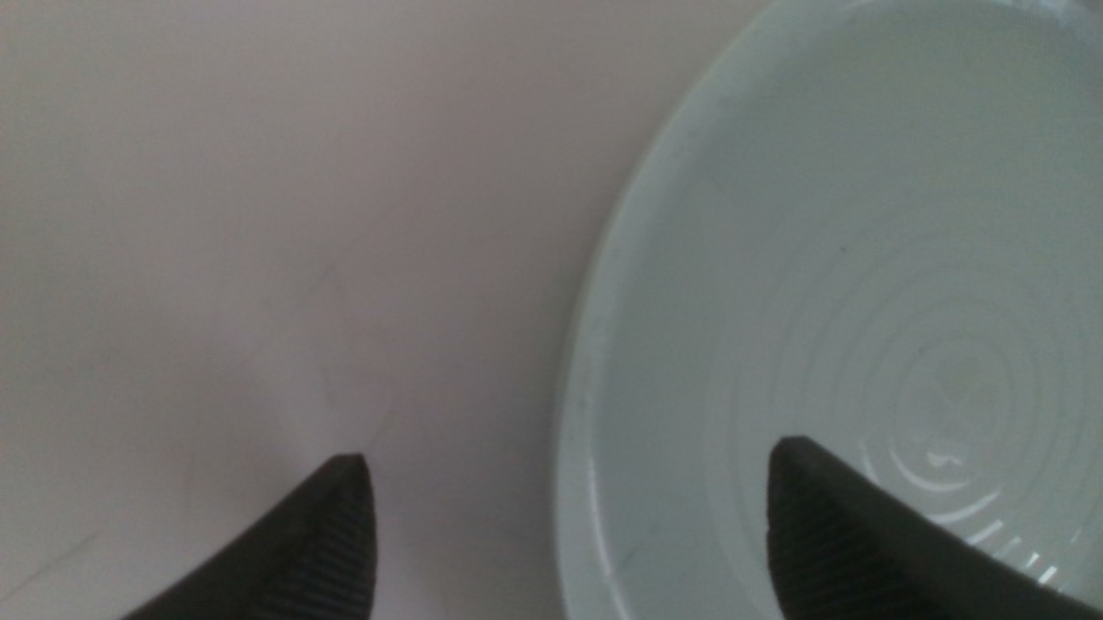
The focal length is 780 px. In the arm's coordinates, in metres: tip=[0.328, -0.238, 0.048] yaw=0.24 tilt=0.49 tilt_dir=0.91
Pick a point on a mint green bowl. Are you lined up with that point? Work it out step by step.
Mint green bowl: pixel (862, 259)
Going straight down, the gripper lands at: (537, 484)
Error right in the picture ~ 0.072 m
Error up in the picture ~ 0.036 m
Picture right, in the arm's axes = (cos(yaw), sin(yaw)) = (cos(0.24), sin(0.24)) = (0.971, 0.238)
Picture up, in the arm's axes = (-sin(yaw), cos(yaw)) = (-0.238, 0.971)
Move = error right * picture right + error up * picture up = 0.072 * (0.971, 0.238) + 0.036 * (-0.238, 0.971) = (0.061, 0.052) m
Target = tip + move = (0.328, -0.238) + (0.061, 0.052) = (0.389, -0.186) m
Length of the move = sqrt(0.061**2 + 0.052**2) = 0.080 m
Lined up (within 0.02 m)? 0.080 >= 0.02, so no
